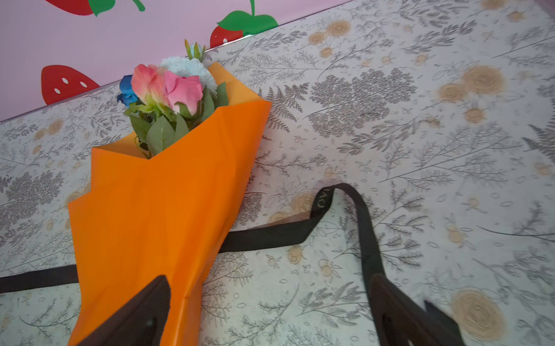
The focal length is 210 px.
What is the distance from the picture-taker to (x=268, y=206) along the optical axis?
0.906ft

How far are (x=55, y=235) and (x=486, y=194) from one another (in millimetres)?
608

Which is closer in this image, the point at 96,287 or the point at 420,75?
the point at 96,287

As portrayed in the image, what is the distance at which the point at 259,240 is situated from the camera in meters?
0.260

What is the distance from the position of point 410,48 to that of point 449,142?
0.508 ft

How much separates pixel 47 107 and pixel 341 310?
0.715 metres

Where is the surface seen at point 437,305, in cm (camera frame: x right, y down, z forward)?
(15.5, 12.1, 20.8)

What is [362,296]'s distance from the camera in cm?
22.2

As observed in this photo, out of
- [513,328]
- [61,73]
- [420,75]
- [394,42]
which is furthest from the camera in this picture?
[61,73]

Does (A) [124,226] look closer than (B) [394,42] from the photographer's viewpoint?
Yes

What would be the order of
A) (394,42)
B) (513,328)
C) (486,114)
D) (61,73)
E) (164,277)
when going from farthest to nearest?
(61,73) → (394,42) → (486,114) → (513,328) → (164,277)

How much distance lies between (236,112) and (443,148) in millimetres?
255

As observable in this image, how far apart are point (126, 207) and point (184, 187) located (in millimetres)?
99

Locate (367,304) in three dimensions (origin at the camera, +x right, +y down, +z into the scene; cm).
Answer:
(9.3, 12.8, 21.9)

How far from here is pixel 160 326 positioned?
8.6cm

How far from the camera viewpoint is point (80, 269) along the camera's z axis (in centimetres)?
27.7

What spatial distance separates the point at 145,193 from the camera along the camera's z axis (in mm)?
273

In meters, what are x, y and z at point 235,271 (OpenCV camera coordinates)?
(-0.052, 0.114, 0.255)

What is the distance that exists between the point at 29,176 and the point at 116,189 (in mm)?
286

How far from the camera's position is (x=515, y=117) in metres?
0.256

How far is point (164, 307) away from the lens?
0.294 feet

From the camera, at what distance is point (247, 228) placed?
271mm

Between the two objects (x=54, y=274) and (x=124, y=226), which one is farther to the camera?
(x=54, y=274)
